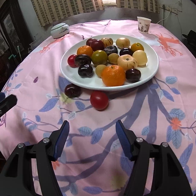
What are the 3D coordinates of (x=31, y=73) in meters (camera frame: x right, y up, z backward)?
(-0.267, 0.100, -0.291)

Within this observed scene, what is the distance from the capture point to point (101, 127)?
0.486ft

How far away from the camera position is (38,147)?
0.193 ft

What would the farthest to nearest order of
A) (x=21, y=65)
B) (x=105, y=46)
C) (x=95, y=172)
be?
(x=21, y=65), (x=105, y=46), (x=95, y=172)

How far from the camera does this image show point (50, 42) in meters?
0.467

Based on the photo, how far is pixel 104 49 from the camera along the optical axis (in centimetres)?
22.5

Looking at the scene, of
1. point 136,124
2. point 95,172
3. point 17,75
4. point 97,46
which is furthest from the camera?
point 17,75

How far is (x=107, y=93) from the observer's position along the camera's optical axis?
0.181 meters

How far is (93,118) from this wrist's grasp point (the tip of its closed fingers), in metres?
0.031

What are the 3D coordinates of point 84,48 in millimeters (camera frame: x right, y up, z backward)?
(-34, 131, -218)

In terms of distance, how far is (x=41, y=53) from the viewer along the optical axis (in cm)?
38.1

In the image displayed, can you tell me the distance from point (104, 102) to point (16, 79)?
425 millimetres

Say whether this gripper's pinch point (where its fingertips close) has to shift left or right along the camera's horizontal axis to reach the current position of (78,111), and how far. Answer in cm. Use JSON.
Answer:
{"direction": "left", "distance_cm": 3.2}

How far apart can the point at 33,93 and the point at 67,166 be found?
0.215 m

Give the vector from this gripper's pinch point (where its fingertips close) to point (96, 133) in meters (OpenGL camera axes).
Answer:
(0.004, -0.019, -0.015)

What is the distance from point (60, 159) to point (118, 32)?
516 mm

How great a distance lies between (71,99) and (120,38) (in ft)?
0.756

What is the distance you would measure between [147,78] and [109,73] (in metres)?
0.069

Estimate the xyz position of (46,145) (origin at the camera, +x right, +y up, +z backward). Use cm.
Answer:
(-4.4, -4.2, -6.5)

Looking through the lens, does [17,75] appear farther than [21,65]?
No

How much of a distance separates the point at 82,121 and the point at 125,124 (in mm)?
74

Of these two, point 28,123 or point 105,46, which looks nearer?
point 28,123

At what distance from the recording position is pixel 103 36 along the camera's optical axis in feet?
0.916

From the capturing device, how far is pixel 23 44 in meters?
1.017

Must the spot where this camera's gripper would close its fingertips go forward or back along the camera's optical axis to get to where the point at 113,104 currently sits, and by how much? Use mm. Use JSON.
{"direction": "forward", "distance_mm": 39}

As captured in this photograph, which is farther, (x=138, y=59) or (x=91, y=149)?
(x=138, y=59)

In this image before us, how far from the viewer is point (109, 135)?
13.9 centimetres
